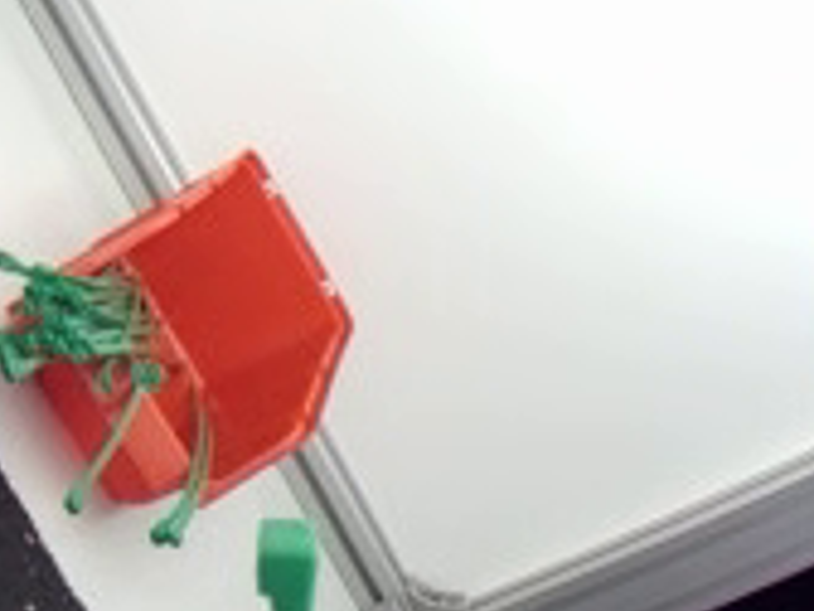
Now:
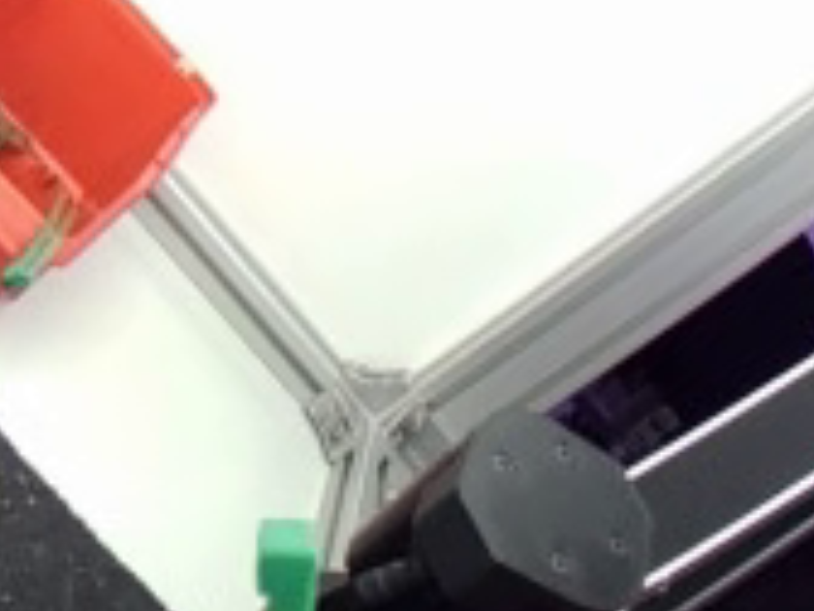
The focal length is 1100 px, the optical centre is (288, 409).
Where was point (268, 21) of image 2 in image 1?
[409, 244]
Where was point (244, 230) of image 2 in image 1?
[341, 434]
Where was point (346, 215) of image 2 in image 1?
[441, 442]
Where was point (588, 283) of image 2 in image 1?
[654, 555]
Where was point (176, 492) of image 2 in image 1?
out of view
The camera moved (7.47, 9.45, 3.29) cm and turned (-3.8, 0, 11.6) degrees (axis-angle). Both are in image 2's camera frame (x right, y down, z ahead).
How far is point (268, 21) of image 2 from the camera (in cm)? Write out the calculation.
Same point in image 1: (409, 244)
Lens distortion: too large to triangulate
Estimated depth ≈ 79.3 cm
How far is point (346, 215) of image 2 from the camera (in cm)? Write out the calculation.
Same point in image 1: (441, 442)
Lens distortion: small
Without the rotation = (441, 442) rotated by (3.8, 0, -11.6) degrees = (437, 338)
Disparity in y = 338 - 215 = 123 px
Pixels from centre = 338 - 409 = -71 px
Depth = (focal length · move down - pixels from centre · move ahead) / disparity = (1100 · 9.45 - (-71) · 3.29) / 123 = (10395 - (-233.59)) / 123 = 10628.59 / 123 = 86.4 cm
